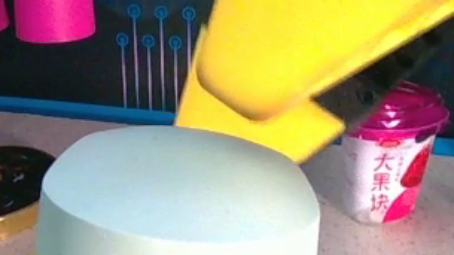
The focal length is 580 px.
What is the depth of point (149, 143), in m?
0.09
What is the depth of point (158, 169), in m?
0.08
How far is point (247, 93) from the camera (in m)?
0.09
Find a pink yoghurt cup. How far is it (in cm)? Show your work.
Location: (392, 157)
Opposite edges: (361, 221), (413, 84)
Span in pixels = √((413 − 361)² + (221 − 84)²) = 147 px
Actual span ≈ 12.7 cm
Depth = focal length × actual span / span in pixels = 580 × 12.7 / 147 = 50.1 cm
